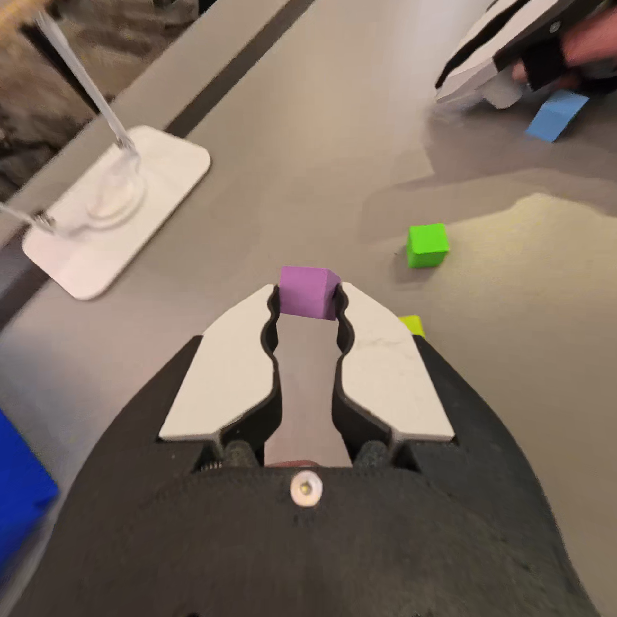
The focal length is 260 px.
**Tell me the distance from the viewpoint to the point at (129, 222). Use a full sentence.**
The point at (129, 222) lies at roughly 301mm from the camera.

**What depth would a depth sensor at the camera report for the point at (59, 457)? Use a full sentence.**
Looking through the camera, the point at (59, 457) is about 225mm away.

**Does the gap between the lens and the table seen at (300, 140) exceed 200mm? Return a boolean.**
true

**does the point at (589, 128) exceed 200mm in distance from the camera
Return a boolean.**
true

